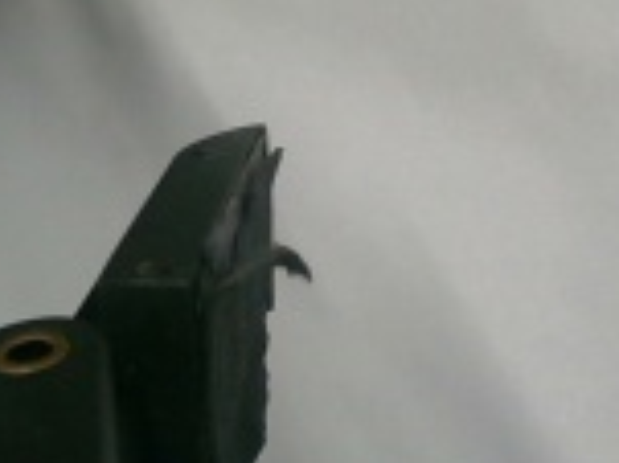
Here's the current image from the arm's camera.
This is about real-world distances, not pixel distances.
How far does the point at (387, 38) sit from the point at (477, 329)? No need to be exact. 9 centimetres
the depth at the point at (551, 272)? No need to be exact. 21 centimetres
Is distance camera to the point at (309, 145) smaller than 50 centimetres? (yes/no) Yes
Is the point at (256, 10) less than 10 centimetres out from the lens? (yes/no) No
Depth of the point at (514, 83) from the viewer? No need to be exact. 23 centimetres
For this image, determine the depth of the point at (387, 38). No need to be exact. 25 centimetres
